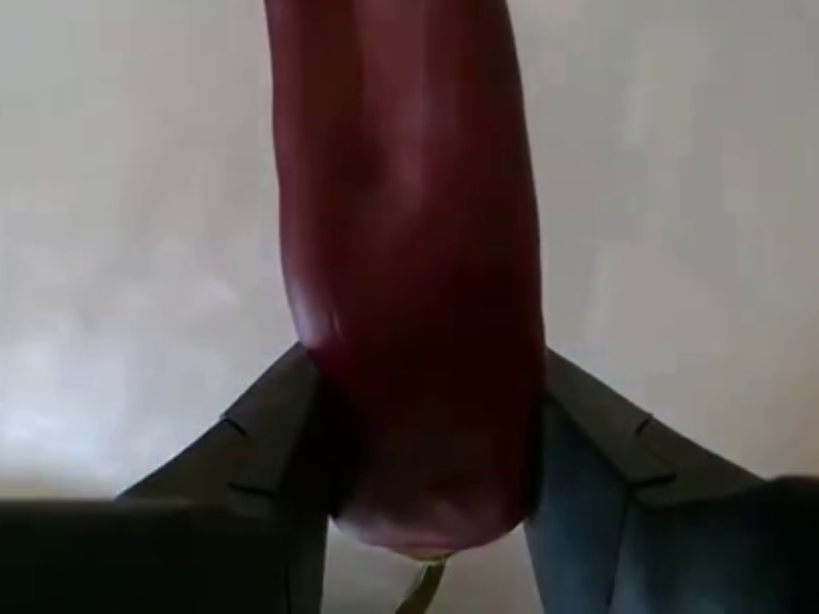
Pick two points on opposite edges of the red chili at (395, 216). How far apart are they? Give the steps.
True size ≈ 3.2 cm
Endpoints: (281, 228), (535, 203)
Apparent size = √((535 − 281)² + (228 − 203)²) = 255 px
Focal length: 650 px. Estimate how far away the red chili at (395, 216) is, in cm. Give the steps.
Depth = focal length × true size / apparent size = 650 × 3.2 / 255 = 8.2 cm
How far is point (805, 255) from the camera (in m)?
0.195
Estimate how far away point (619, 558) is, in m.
0.066
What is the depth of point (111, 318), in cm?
24.4
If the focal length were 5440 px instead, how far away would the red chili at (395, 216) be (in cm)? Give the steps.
Depth = focal length × true size / apparent size = 5440 × 3.2 / 255 = 68.3 cm
